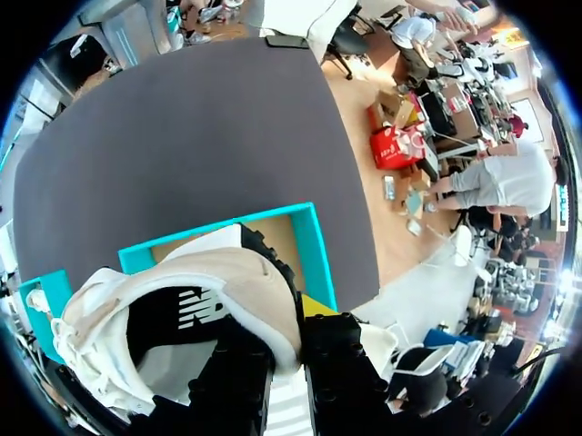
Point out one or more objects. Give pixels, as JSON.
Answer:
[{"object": "beige-and-white shoe", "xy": [183, 310]}]

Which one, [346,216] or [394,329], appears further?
[394,329]

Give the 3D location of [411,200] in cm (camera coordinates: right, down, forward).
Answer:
(102.3, -18.7, 137.5)

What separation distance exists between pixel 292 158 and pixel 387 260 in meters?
1.44

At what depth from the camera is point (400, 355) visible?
1161mm

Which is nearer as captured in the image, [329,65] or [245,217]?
[245,217]

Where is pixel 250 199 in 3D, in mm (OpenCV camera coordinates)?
(-91, -55, 446)

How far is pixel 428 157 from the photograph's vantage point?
1.30 m

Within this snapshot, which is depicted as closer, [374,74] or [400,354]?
[400,354]

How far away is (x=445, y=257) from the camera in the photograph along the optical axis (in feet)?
6.00

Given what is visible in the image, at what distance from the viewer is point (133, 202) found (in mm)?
363

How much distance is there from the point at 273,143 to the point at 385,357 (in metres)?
1.18

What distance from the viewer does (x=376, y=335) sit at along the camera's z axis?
0.86m

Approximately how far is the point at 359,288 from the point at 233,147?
527 millimetres

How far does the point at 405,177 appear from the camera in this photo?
146.7 cm

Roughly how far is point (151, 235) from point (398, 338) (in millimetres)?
2319

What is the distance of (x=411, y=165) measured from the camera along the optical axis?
1.41 m

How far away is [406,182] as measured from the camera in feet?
4.62
